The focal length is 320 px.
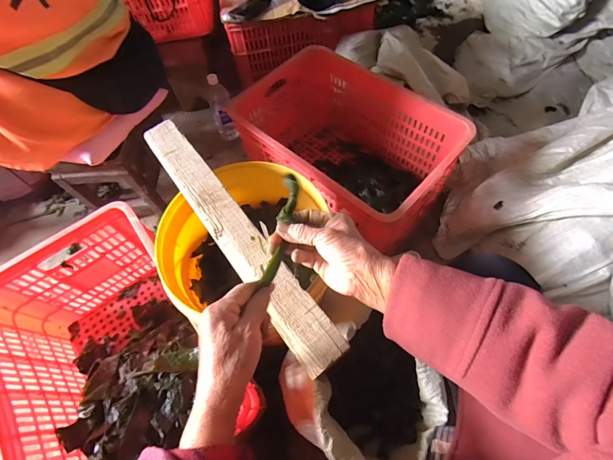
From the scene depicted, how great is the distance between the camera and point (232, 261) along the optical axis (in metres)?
0.484

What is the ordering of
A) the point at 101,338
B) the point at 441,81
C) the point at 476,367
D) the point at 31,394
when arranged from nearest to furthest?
the point at 476,367, the point at 31,394, the point at 101,338, the point at 441,81

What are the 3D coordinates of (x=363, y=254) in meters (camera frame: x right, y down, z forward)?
(0.061, 0.026, 0.339)

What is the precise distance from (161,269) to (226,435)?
33.0 centimetres

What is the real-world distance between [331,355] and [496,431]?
0.186 m

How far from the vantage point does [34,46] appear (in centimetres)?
55.7

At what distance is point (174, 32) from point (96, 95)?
1.938 feet

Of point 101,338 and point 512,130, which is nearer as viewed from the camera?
point 101,338

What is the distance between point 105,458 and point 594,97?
1438 millimetres

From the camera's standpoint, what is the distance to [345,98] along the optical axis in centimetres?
100.6

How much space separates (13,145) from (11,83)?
13.0 cm

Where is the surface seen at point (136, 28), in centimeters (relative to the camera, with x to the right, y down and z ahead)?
(-38.4, -45.6, 72.0)

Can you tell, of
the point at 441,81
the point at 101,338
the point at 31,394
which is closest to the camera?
the point at 31,394

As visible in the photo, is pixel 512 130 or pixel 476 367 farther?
pixel 512 130

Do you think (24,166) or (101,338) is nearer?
(24,166)

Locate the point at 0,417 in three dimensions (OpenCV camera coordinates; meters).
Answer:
(-0.491, 0.300, 0.512)

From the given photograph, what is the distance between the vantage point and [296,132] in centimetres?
116.8

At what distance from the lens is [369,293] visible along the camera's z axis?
344 mm

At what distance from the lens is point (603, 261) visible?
0.669m

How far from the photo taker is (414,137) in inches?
35.69

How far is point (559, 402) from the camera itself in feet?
0.841

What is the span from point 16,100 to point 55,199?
0.613m

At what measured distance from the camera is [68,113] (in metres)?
0.662
